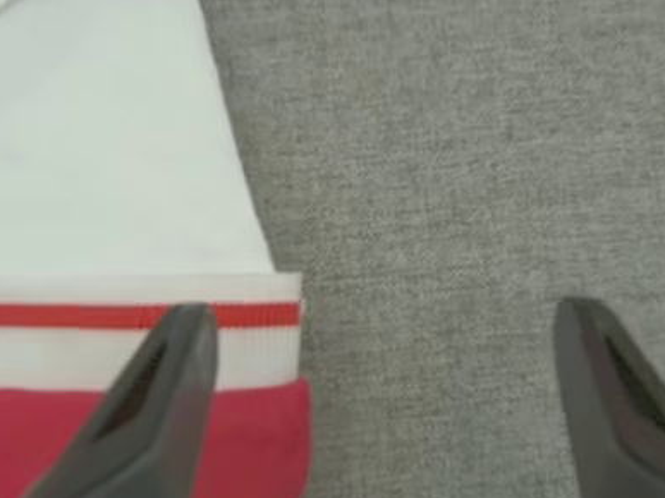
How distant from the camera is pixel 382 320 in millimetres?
142

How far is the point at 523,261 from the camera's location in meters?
0.14

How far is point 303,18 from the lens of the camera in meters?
0.15

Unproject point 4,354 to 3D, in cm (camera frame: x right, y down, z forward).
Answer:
(-4.7, 1.5, 12.3)

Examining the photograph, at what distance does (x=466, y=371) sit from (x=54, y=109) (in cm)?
7.9

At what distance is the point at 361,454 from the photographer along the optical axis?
0.454 ft

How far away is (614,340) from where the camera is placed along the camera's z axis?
0.314 ft

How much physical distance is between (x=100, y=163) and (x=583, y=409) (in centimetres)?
8.3

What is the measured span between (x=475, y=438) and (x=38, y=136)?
0.280ft

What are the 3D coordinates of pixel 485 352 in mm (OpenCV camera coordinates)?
(26, 18, 142)

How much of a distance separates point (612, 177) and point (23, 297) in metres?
0.10

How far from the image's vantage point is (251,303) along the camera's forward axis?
0.12m

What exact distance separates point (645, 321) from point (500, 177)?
3.5cm

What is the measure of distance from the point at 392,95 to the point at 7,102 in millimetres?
64

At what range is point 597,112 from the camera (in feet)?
0.49

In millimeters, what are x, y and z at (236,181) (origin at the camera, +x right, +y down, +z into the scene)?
(-15, -11, 136)

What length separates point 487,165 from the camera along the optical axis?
0.485 feet

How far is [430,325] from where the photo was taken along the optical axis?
14.2 cm
